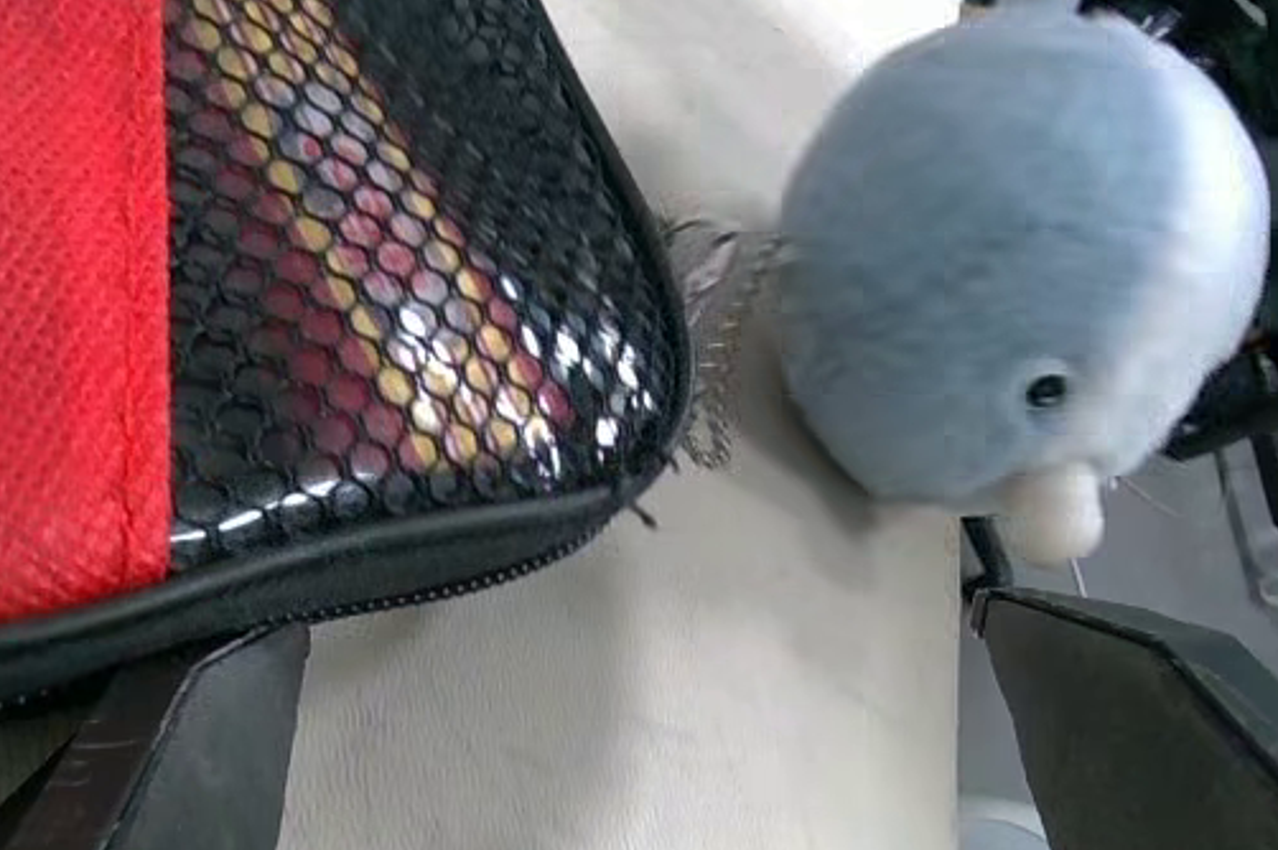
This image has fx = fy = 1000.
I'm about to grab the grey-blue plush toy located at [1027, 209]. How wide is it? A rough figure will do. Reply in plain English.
Approximately 7cm.

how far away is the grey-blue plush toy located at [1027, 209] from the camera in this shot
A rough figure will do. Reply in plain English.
I'd estimate 13cm.

